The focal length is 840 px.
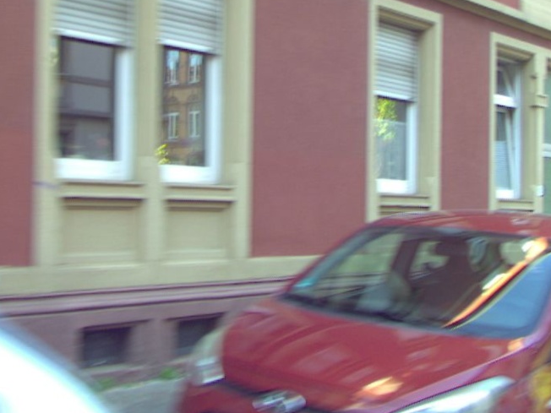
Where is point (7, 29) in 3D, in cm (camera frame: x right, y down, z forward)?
(-194, -124, 589)

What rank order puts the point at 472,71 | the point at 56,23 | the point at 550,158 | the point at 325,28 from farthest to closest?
the point at 550,158
the point at 472,71
the point at 325,28
the point at 56,23

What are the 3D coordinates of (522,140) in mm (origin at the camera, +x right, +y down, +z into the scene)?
(3440, -909, 12770)

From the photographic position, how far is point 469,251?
5.43 metres

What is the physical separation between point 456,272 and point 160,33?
3.16 meters

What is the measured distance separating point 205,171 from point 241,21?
4.51ft

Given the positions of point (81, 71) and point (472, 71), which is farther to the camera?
point (472, 71)

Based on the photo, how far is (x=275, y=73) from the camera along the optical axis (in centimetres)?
824

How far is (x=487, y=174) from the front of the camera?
11476 millimetres

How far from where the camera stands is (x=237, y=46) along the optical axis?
7842mm

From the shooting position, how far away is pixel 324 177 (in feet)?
29.0

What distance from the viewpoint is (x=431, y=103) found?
34.6 feet

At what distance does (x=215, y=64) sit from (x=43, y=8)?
217 cm

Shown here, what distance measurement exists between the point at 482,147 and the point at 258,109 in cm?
435

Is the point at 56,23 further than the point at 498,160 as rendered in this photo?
No

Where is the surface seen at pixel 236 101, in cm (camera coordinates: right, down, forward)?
(-38, -94, 786)

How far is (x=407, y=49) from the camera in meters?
10.4

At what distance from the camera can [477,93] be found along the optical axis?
37.0ft

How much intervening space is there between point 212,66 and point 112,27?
1223 millimetres

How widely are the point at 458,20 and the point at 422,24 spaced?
0.65 metres

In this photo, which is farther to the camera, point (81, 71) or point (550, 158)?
point (550, 158)

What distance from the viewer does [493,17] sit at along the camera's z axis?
1166 cm

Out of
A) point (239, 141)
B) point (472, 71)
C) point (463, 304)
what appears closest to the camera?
point (463, 304)
